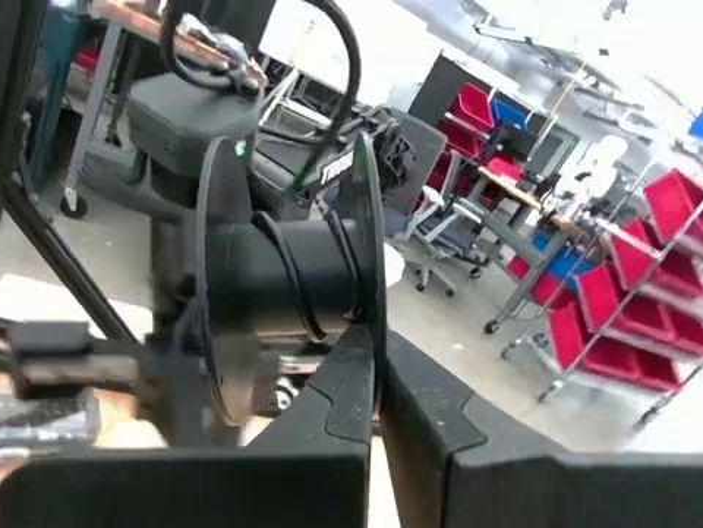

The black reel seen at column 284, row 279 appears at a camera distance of 0.12 m.
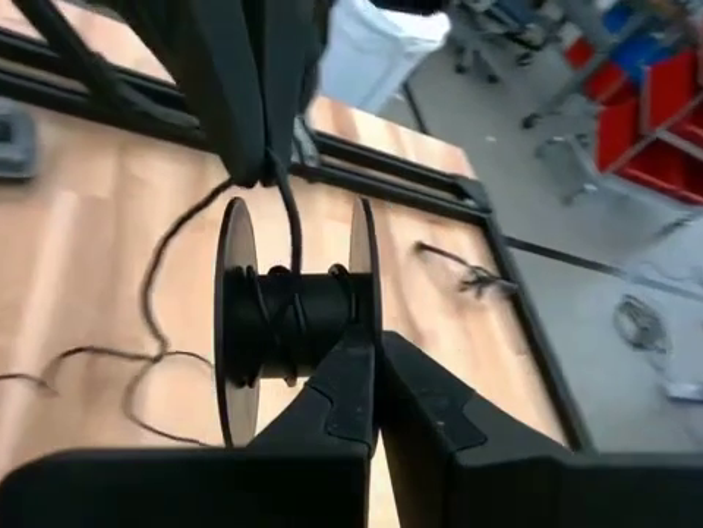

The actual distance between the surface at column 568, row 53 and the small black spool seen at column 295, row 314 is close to 3.81 m.
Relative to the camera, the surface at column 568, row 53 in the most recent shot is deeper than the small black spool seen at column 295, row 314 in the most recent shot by 3.18 m.
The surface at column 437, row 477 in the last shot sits 0.06 m from the camera.
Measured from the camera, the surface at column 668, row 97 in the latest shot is 2.61 m away.
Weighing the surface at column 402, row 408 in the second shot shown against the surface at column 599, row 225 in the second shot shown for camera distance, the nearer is the surface at column 402, row 408 in the second shot shown.
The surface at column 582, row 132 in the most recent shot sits 3.21 m from the camera.
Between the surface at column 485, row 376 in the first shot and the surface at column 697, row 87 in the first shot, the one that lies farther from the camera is the surface at column 697, row 87 in the first shot.
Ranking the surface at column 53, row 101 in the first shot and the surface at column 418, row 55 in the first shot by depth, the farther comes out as the surface at column 418, row 55 in the first shot.
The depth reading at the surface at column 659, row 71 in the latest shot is 2.70 m.
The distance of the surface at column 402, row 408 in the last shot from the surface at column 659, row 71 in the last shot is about 3.31 m.
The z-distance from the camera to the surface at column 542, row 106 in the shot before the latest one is 4.86 m.
